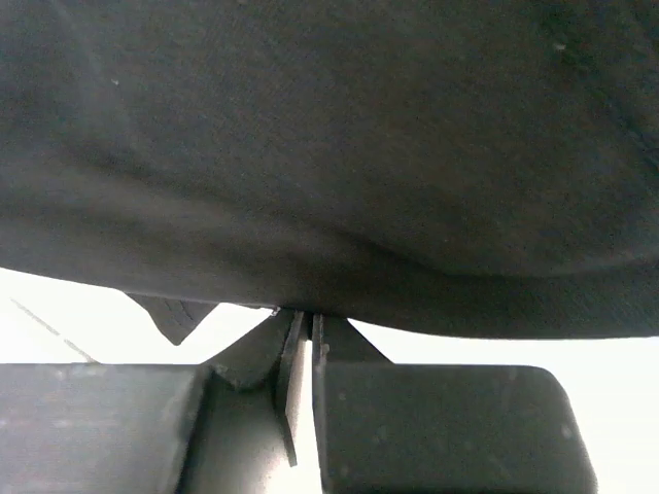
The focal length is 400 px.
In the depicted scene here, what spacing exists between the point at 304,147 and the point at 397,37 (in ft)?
0.10

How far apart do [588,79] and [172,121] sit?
9.1cm

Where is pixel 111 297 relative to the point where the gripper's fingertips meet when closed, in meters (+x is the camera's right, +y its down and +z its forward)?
(-0.115, 0.008, 0.074)

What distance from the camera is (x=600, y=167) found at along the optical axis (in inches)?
3.09

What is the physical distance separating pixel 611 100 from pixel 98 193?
142mm

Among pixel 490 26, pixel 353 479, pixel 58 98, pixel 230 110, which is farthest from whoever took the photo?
pixel 58 98

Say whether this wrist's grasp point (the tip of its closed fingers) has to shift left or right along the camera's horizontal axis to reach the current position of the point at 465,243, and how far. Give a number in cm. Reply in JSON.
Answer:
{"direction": "right", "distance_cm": 3.9}

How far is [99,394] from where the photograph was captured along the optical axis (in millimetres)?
32

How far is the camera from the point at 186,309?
196mm

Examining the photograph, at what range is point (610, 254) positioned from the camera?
86 mm

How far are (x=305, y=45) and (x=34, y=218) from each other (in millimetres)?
126

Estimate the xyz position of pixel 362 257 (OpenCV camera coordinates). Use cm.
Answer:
(0.9, 0.1, 11.1)

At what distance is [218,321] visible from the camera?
19.4cm

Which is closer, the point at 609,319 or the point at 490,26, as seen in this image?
the point at 490,26

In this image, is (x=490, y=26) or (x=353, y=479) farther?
(x=490, y=26)

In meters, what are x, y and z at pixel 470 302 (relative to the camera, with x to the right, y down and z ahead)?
(0.037, 0.013, 0.106)

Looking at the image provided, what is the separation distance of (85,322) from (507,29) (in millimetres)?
276

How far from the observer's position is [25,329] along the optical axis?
310mm

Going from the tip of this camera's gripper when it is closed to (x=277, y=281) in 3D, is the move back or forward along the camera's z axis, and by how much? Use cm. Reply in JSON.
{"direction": "back", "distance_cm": 2.9}

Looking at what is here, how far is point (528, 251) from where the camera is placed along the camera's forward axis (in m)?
0.09

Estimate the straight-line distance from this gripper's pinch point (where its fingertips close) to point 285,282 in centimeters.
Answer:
3.1

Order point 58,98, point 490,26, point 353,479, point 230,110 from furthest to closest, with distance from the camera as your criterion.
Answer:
point 58,98 > point 230,110 > point 490,26 > point 353,479

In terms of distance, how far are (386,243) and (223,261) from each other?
52mm

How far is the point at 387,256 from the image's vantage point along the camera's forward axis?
4.31 inches

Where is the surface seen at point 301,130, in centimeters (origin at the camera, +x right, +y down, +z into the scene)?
(-0.6, -2.7, 9.0)

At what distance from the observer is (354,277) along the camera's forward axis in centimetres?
11.4

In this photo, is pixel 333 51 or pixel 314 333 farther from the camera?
pixel 314 333
